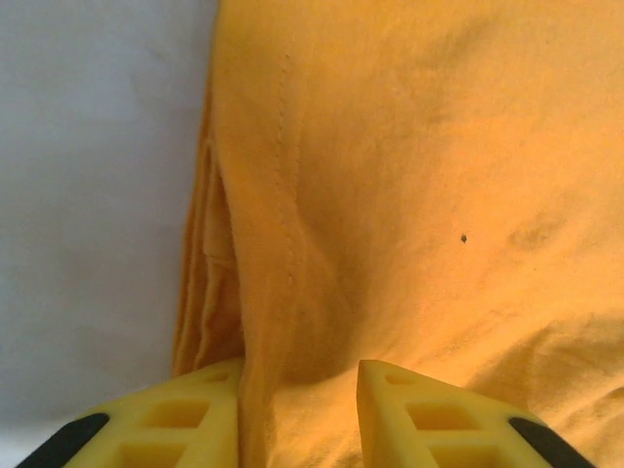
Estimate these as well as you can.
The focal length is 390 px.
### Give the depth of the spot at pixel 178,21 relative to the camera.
0.079 m

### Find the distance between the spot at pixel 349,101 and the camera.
0.090 m

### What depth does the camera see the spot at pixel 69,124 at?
0.075 m

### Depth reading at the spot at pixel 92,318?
0.085 m

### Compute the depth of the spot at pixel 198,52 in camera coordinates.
0.082 m

